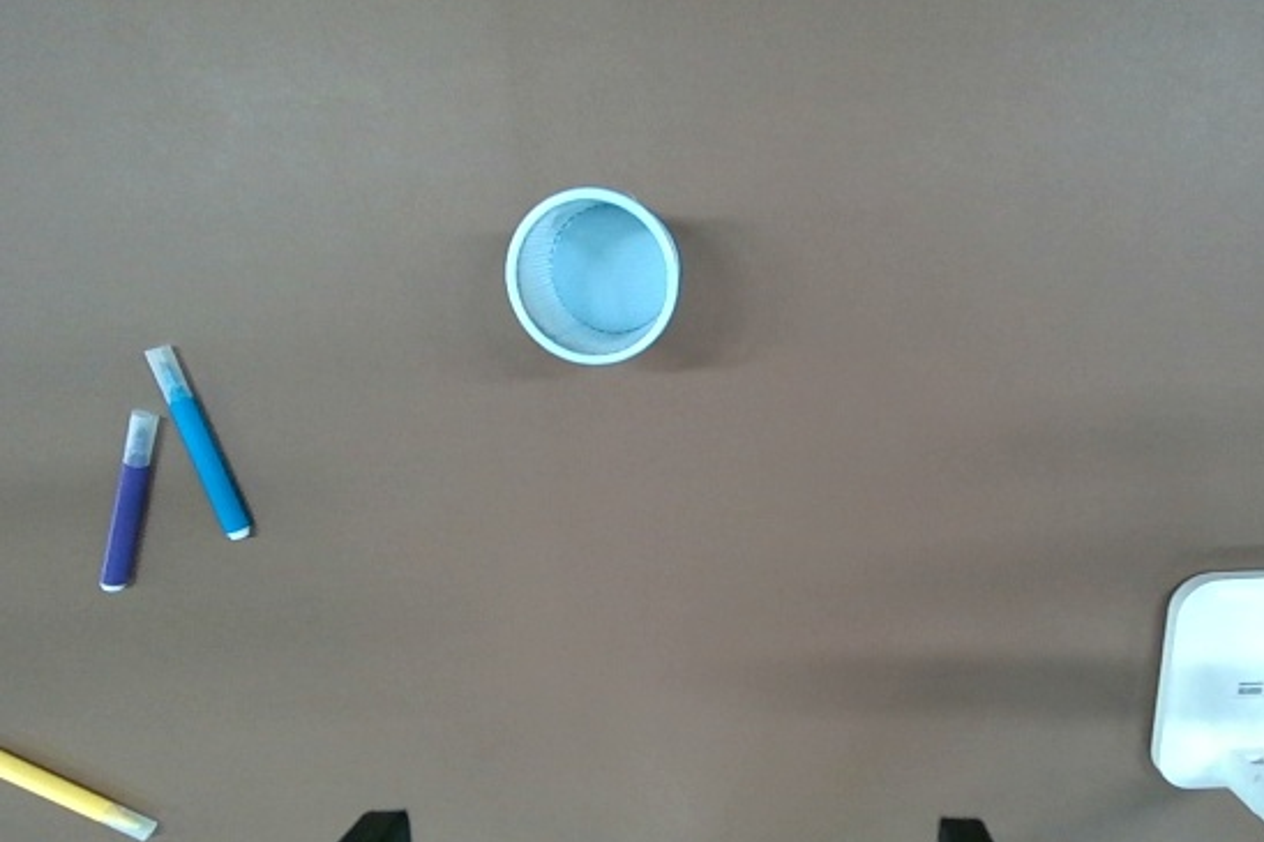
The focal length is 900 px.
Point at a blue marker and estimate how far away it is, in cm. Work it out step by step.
Location: (167, 370)
Edge pixels: (158, 348), (241, 536)
Span in pixels = √((241 − 158)² + (536 − 348)²) = 206 px
Physical span ≈ 13.1 cm
Distance = focal length × physical span / span in pixels = 900 × 13.1 / 206 = 57.2 cm
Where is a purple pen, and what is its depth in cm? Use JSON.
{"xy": [125, 531], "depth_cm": 59.8}
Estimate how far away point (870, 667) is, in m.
0.640
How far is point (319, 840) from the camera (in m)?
0.682
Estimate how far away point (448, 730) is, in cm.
65.4
